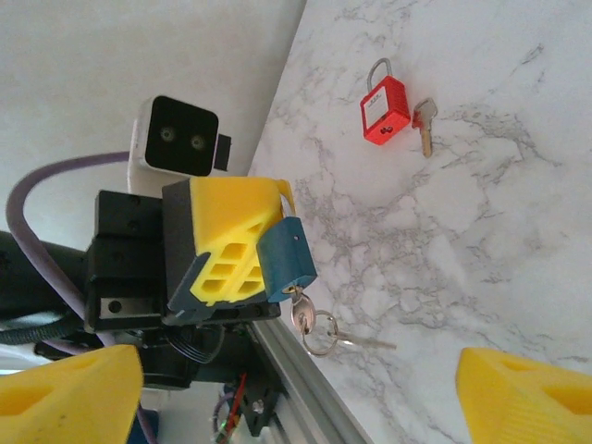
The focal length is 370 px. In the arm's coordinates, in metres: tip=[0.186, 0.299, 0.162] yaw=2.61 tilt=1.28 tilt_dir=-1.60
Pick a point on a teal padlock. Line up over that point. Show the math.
Teal padlock: pixel (289, 270)
Going straight down, the gripper lands at: (589, 404)
Offset right in the picture ~ -0.020 m
Offset up in the picture ~ 0.037 m
Picture right, in the arm's axes = (cos(yaw), sin(yaw)) = (cos(2.61), sin(2.61)) = (-0.862, 0.507)
Picture up, in the arm's axes = (-sin(yaw), cos(yaw)) = (-0.507, -0.862)
Move = offset right * picture right + offset up * picture up = -0.020 * (-0.862, 0.507) + 0.037 * (-0.507, -0.862) = (-0.002, -0.042) m
New position = tip + move = (0.186, 0.299) + (-0.002, -0.042) = (0.184, 0.257) m
Distance to move = sqrt((-0.002)**2 + (-0.042)**2) = 0.042 m
Lined up already (within 0.02 m)? 0.042 >= 0.02, so no
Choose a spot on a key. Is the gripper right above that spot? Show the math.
Key: pixel (424, 111)
Going straight down, the gripper lands at: (589, 404)
Offset right in the picture ~ -0.033 m
Offset up in the picture ~ 0.215 m
Picture right, in the arm's axes = (cos(yaw), sin(yaw)) = (cos(2.61), sin(2.61)) = (-0.862, 0.507)
Picture up, in the arm's axes = (-sin(yaw), cos(yaw)) = (-0.507, -0.862)
Move = offset right * picture right + offset up * picture up = -0.033 * (-0.862, 0.507) + 0.215 * (-0.507, -0.862) = (-0.081, -0.202) m
New position = tip + move = (0.186, 0.299) + (-0.081, -0.202) = (0.105, 0.097) m
Distance to move = sqrt((-0.081)**2 + (-0.202)**2) = 0.218 m
Lined up (within 0.02 m)? 0.218 >= 0.02, so no
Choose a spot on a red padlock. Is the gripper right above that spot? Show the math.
Red padlock: pixel (385, 108)
Going straight down, the gripper lands at: (589, 404)
Offset right in the picture ~ -0.054 m
Offset up in the picture ~ 0.228 m
Picture right, in the arm's axes = (cos(yaw), sin(yaw)) = (cos(2.61), sin(2.61)) = (-0.862, 0.507)
Picture up, in the arm's axes = (-sin(yaw), cos(yaw)) = (-0.507, -0.862)
Move = offset right * picture right + offset up * picture up = -0.054 * (-0.862, 0.507) + 0.228 * (-0.507, -0.862) = (-0.069, -0.224) m
New position = tip + move = (0.186, 0.299) + (-0.069, -0.224) = (0.117, 0.075) m
Distance to move = sqrt((-0.069)**2 + (-0.224)**2) = 0.234 m
Lined up (within 0.02 m)? 0.234 >= 0.02, so no
